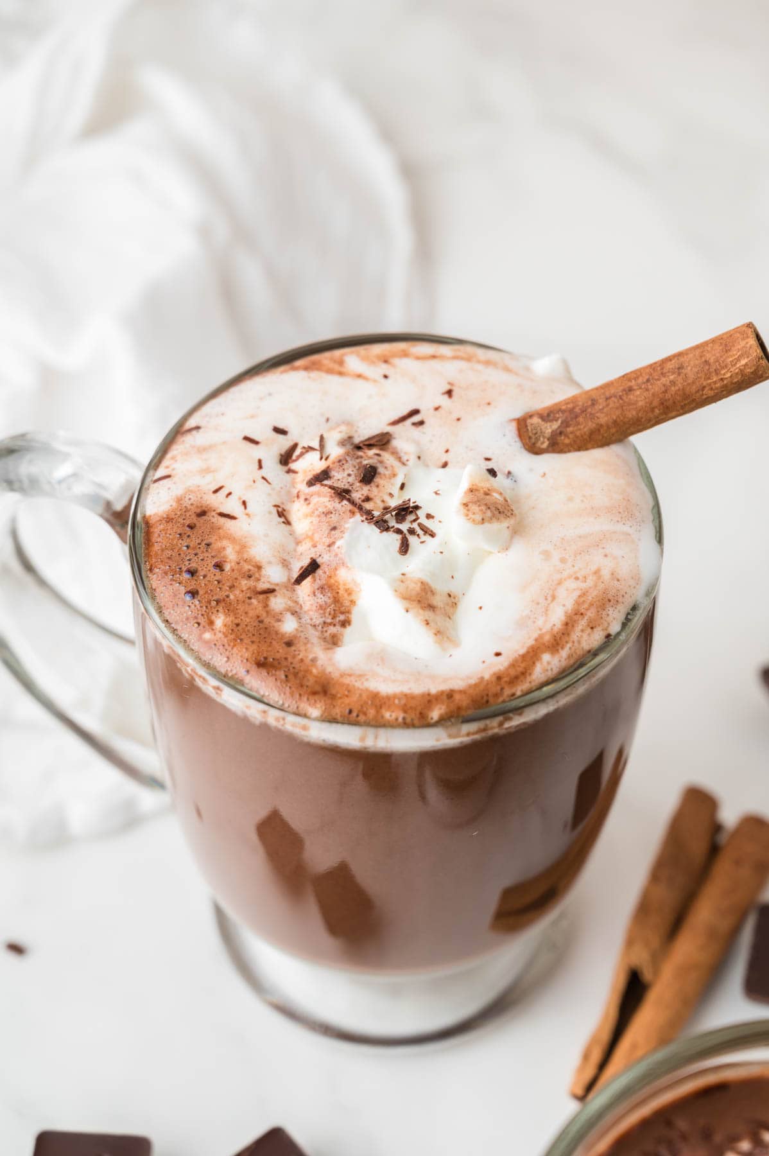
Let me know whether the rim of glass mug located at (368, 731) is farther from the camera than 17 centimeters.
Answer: yes
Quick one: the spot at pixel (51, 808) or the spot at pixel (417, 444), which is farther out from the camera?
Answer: the spot at pixel (51, 808)
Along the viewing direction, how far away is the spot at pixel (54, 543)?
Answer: roughly 47.1 centimeters
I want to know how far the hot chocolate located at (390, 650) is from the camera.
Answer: roughly 31.5 centimeters
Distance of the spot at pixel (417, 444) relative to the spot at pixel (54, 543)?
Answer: roughly 15.5 centimeters
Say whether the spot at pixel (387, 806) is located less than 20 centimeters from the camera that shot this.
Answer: no
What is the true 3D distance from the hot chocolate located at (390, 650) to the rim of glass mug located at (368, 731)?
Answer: roughly 1.6 centimeters
